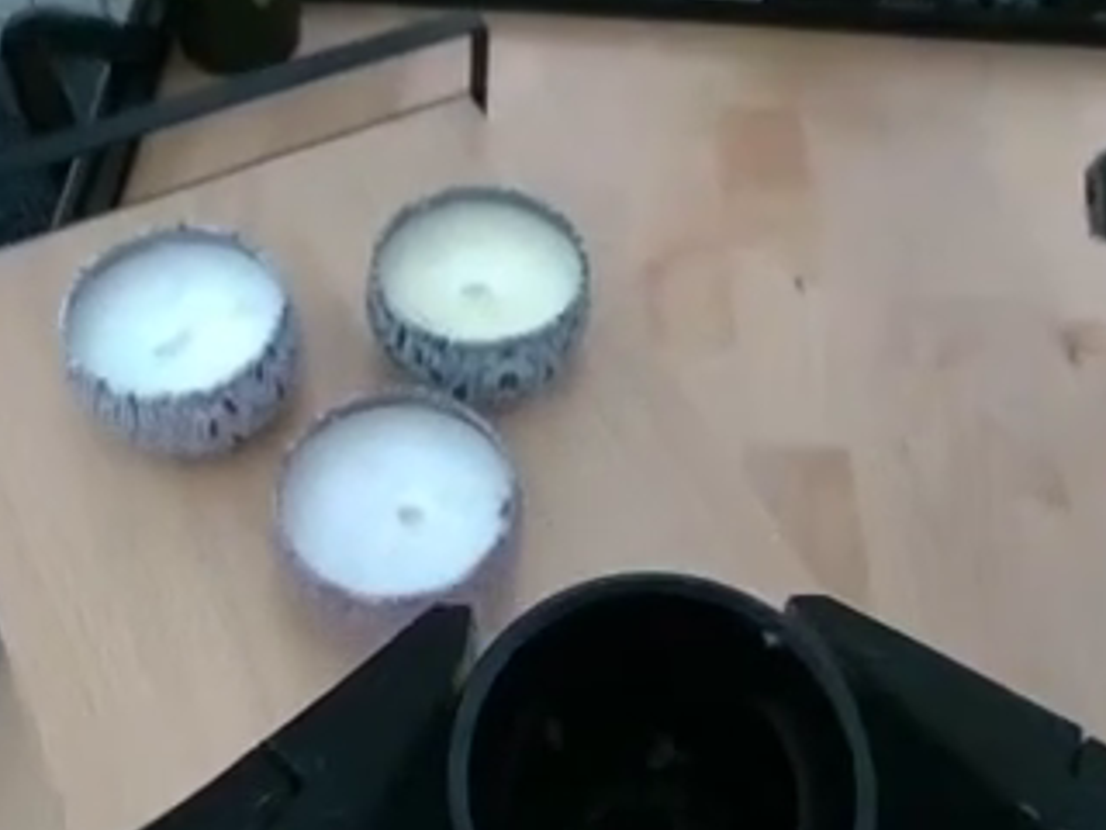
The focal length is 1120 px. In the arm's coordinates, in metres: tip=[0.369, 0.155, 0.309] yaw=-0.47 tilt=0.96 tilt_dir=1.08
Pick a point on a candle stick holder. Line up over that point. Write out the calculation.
Candle stick holder: at (181, 333)
Going straight down, the gripper lands at: (620, 639)
Offset right in the image ≈ -0.094 m
Offset up in the image ≈ 0.144 m
Image right, in the arm's axes = (cos(yaw), sin(yaw)) = (cos(-0.47), sin(-0.47)) = (0.892, -0.453)
Image up, in the arm's axes = (-sin(yaw), cos(yaw)) = (0.453, 0.892)
Move = offset right × image right + offset up × image up = -0.094 × (0.892, -0.453) + 0.144 × (0.453, 0.892) = (-0.019, 0.171) m
Target = tip + move = (0.369, 0.155) + (-0.019, 0.171) = (0.350, 0.326) m
Distance to move = √((-0.019)² + 0.171²) = 0.172 m
Lined up before the move (within 0.02 m)? 0.172 ≥ 0.02, so no
